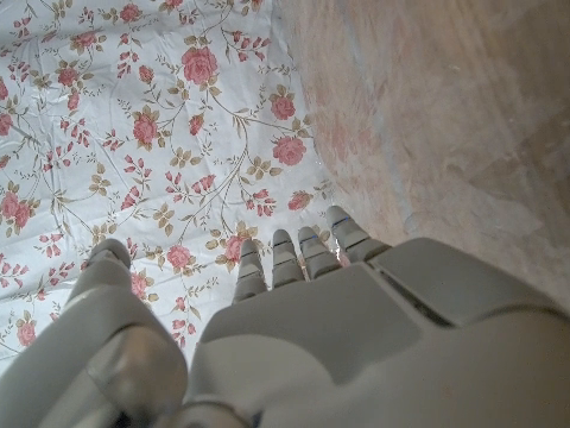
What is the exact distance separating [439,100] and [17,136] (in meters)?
0.880

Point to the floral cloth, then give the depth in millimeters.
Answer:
[156,131], 575 millimeters

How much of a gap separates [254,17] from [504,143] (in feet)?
2.027

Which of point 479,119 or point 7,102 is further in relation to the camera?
point 7,102

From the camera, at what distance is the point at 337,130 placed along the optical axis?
15.24 inches

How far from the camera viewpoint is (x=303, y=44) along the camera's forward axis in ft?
1.487

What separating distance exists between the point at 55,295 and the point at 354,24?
715 millimetres

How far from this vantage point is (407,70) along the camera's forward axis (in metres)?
0.198

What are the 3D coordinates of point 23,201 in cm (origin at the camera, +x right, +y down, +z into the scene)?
(-63.9, -2.9, 55.6)

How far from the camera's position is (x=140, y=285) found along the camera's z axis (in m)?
0.525

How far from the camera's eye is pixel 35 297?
0.522 m

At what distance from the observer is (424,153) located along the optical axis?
205 millimetres

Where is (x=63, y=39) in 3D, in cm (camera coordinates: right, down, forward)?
(-57.0, -41.3, 61.1)

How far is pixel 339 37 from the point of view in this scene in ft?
0.982

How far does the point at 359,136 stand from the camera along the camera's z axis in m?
0.315

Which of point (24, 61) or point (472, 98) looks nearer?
point (472, 98)

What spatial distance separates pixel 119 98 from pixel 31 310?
496 millimetres

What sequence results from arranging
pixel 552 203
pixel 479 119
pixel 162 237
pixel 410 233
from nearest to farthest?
pixel 552 203 < pixel 479 119 < pixel 410 233 < pixel 162 237
